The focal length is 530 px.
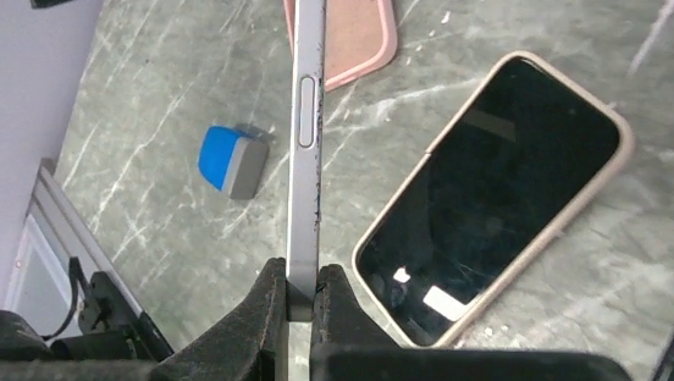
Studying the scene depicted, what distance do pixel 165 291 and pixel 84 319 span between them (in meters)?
0.131

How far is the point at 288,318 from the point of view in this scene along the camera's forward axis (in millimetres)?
99

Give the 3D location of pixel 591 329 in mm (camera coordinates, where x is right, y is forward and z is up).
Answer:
(114, 236, -62)

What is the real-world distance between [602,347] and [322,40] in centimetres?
19.2

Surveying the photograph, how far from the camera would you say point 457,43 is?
0.946ft

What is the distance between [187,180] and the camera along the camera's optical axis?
443 mm

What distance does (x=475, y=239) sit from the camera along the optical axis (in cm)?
26.2

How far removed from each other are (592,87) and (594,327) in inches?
4.28

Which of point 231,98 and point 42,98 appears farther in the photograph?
point 42,98

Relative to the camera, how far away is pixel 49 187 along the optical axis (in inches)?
24.30

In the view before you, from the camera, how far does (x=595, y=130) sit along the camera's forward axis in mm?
230

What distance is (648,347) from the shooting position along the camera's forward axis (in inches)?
8.69

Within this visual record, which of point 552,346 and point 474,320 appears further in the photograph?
point 474,320

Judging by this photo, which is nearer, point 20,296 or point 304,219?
point 304,219

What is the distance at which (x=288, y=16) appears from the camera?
14.73 inches

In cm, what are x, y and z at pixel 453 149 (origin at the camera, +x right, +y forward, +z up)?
(6.0, 27.3, 2.1)

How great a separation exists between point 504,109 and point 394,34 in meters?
0.088

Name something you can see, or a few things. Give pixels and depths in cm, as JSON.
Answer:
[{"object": "phone", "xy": [304, 101], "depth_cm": 12.3}]
